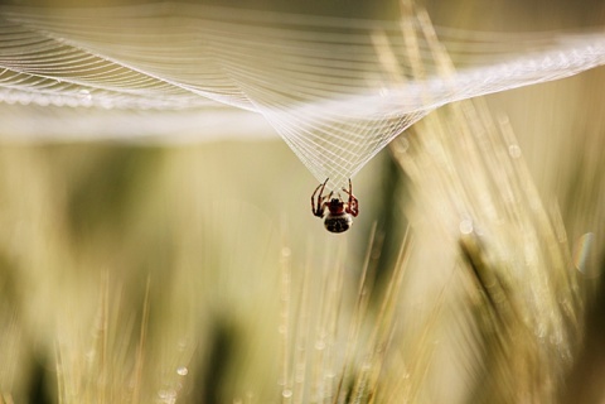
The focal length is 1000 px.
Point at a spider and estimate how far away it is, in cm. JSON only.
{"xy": [335, 208], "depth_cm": 24.8}
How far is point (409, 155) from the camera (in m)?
0.23
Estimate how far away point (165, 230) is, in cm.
26.5
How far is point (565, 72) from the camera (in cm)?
24.1
